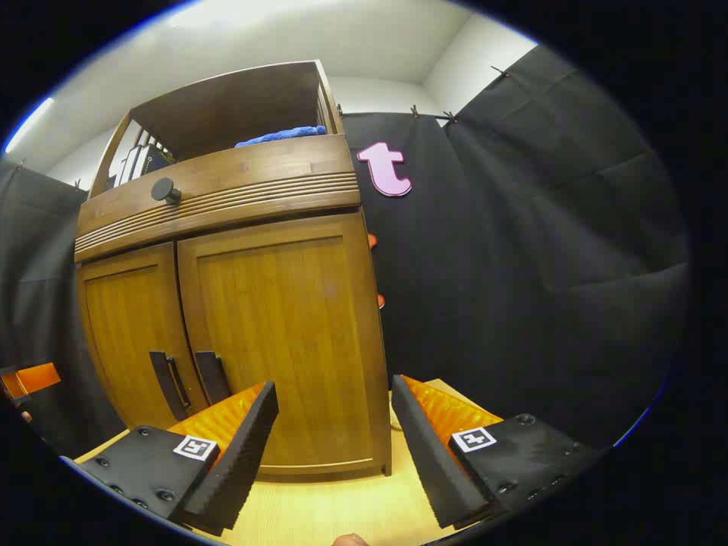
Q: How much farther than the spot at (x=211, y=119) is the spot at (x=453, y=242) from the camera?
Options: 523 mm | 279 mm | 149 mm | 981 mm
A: 523 mm
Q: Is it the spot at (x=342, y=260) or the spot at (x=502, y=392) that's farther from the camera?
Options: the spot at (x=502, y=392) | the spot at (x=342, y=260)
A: the spot at (x=502, y=392)
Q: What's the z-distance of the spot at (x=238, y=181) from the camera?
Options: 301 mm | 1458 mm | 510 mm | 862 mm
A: 301 mm
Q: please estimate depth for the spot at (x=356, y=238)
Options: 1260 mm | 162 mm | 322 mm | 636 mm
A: 322 mm
